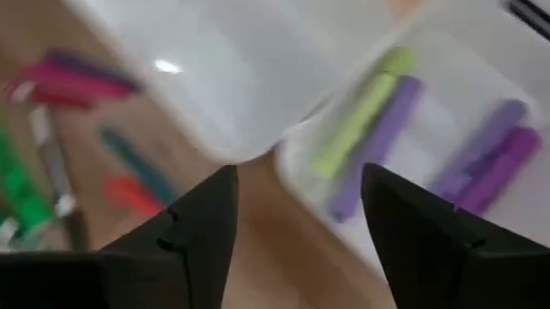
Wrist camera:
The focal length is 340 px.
[request] When the gripper slides sideways to push the purple Sharpie marker near (x=478, y=151), which side of the gripper trails, right or left, from the camera's view?
[reply] Left.
[request] Someone sees this photo directly on a screen. Which half, right or left, should they look at to find the purple Sharpie marker near (x=478, y=151)?
[reply] Right.
[request] Which direction in the camera image, left or right, would you advise sending the gripper so it ends up nearer the green marker near (x=397, y=61)?
[reply] Right.
